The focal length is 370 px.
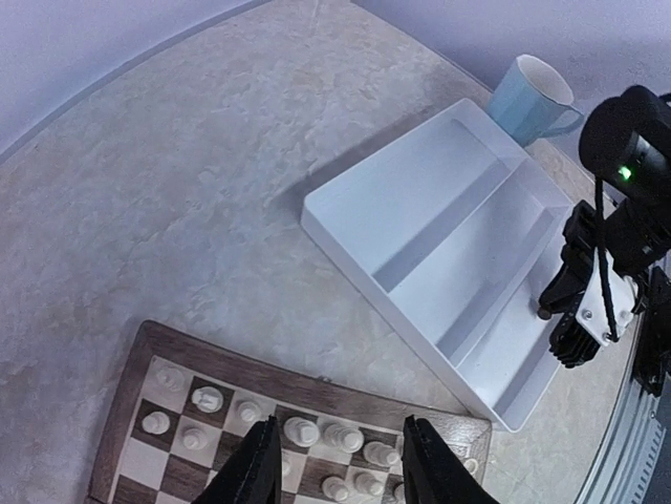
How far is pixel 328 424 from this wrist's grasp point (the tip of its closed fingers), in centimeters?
16.5

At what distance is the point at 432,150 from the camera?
39.8 centimetres

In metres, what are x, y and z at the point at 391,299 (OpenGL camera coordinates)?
(0.042, -0.036, -0.278)

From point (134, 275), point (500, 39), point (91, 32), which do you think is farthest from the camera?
point (500, 39)

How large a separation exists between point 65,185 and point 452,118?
0.439 m

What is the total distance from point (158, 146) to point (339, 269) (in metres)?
0.218

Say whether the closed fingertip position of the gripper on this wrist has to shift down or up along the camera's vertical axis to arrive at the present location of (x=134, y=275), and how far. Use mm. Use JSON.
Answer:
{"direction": "up", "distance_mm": 32}

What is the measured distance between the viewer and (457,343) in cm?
31.2

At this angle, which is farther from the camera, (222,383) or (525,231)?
(525,231)

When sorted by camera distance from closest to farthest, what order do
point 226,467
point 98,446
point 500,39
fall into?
point 226,467, point 98,446, point 500,39

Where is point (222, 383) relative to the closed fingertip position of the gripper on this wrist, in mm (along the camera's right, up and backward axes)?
(-81, -40, -145)

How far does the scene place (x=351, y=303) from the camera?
12.18 inches

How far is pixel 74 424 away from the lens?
0.218 meters

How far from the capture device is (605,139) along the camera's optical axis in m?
0.182

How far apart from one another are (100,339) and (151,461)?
107 mm

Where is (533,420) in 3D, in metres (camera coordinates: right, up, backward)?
(0.189, -0.161, -0.297)

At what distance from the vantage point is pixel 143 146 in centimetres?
32.9

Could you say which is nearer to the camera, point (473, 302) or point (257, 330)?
point (257, 330)

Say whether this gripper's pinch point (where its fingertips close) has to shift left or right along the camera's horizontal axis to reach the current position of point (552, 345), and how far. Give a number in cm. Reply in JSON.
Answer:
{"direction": "right", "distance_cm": 15.9}

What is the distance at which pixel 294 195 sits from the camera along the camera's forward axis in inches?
13.39

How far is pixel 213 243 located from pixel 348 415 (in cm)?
17.8

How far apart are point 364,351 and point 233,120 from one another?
264mm

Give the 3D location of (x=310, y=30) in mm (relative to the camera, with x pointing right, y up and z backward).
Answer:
(-36, 311, -456)

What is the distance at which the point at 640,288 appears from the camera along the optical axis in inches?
9.08

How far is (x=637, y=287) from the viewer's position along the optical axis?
0.231 metres

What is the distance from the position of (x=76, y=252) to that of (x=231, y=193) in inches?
6.10

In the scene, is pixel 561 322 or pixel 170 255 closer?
pixel 561 322
